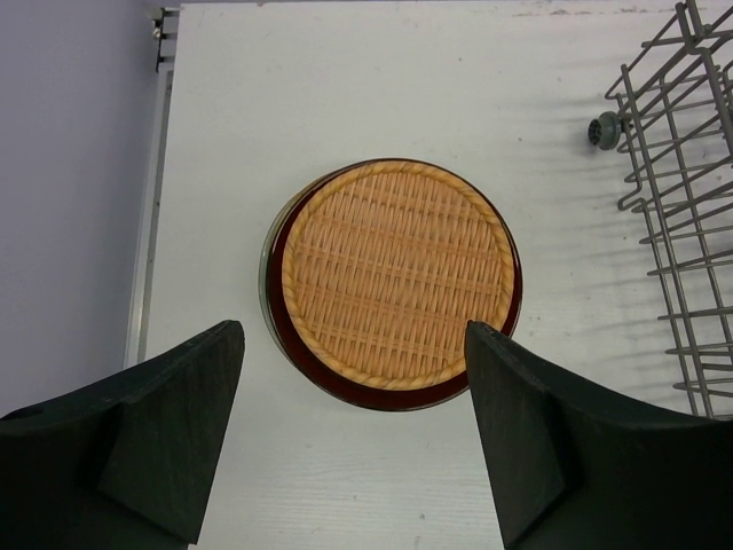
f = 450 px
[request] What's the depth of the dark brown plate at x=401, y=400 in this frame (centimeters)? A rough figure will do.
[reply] 33cm
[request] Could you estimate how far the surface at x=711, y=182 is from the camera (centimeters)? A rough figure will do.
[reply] 42cm
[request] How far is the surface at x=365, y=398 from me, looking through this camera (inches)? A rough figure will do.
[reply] 13in
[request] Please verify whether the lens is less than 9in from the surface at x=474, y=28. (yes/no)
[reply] no
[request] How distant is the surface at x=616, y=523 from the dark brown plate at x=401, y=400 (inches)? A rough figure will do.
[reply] 11in
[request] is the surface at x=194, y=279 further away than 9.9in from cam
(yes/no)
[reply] yes
